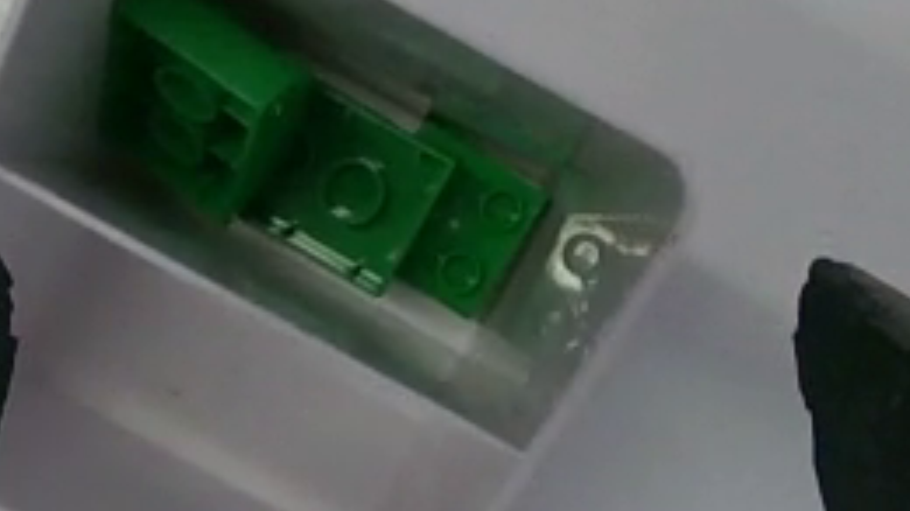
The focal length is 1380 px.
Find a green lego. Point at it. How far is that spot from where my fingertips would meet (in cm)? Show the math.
Where the fingertips would meet: at (398, 293), depth ≈ 14.9 cm
Green lego: at (484, 215), depth ≈ 28.6 cm
Ahead = object depth − fingertip depth = 28.6 − 14.9 = 13.7 cm
Right of the fingertips ≈ 1.3 cm
Down from the fingertips ≈ 0.1 cm
Straight-line distance = √(ahead² + right² + down²) = √(13.7² + 1.3² + 0.1²) = 13.8 cm
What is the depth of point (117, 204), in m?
0.230
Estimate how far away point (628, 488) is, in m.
0.314
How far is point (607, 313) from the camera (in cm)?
19.9
